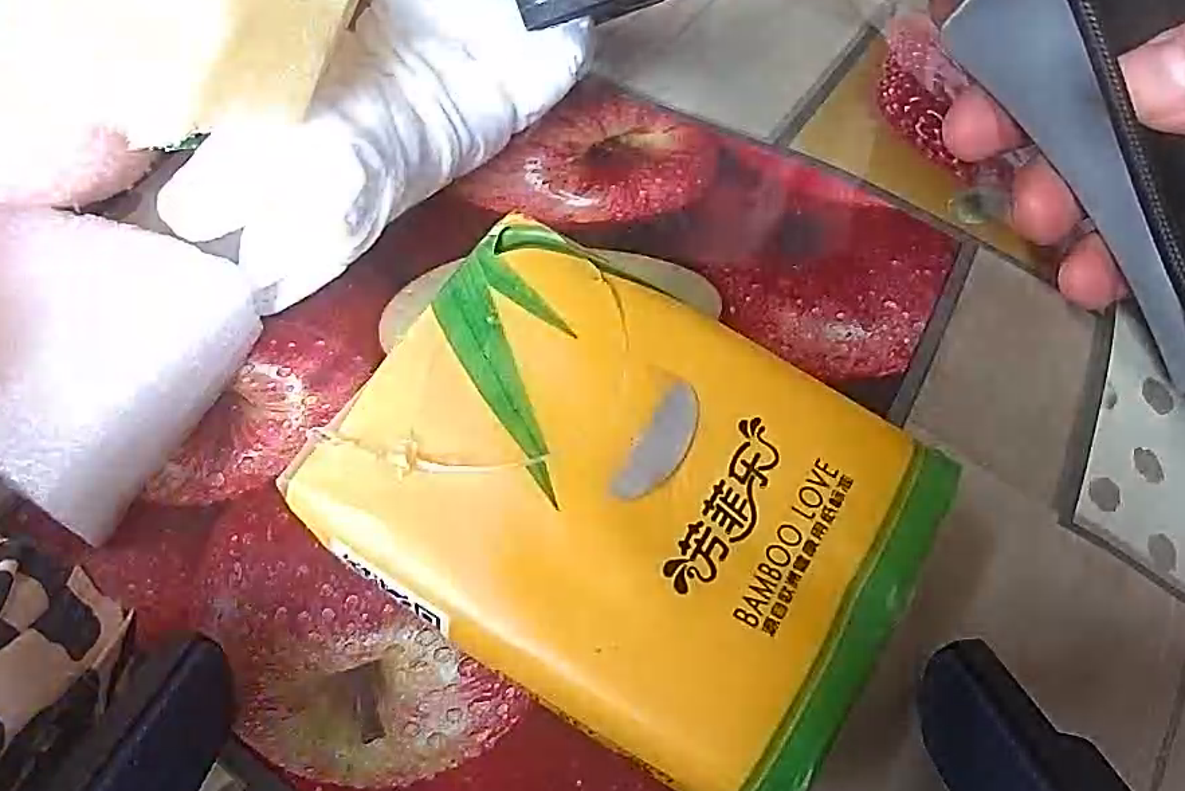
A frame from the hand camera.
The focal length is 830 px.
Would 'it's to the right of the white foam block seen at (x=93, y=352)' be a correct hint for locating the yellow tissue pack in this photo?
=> yes
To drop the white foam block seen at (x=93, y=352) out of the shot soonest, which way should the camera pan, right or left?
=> right
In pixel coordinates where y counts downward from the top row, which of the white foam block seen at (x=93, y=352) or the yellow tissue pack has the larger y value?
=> the yellow tissue pack
